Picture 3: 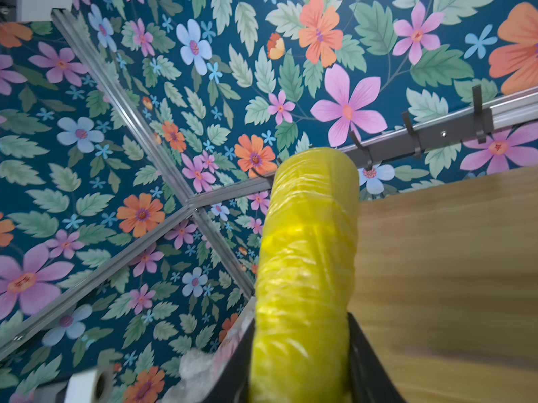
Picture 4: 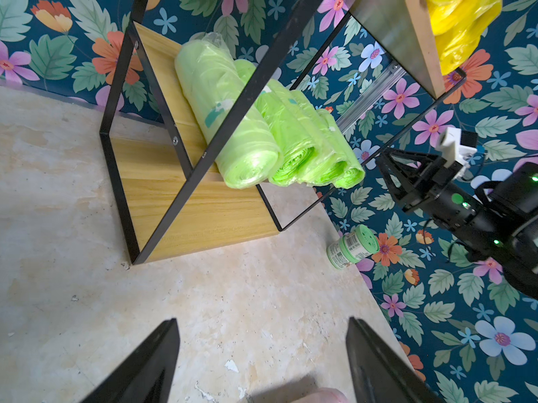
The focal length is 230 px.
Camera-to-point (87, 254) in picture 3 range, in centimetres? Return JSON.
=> {"value_cm": 63.2}
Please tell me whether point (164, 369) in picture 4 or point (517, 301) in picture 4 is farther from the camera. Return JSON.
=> {"value": "point (517, 301) in picture 4"}
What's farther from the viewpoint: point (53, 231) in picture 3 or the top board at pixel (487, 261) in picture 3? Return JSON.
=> {"value": "point (53, 231) in picture 3"}
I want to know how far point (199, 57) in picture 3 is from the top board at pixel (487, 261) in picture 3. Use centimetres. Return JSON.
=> {"value_cm": 53.3}
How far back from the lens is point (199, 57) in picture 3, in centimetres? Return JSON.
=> {"value_cm": 46.3}
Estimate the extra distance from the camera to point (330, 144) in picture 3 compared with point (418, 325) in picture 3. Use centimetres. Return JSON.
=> {"value_cm": 26.8}
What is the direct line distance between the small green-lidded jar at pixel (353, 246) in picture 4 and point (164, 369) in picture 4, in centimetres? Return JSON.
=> {"value_cm": 51.0}
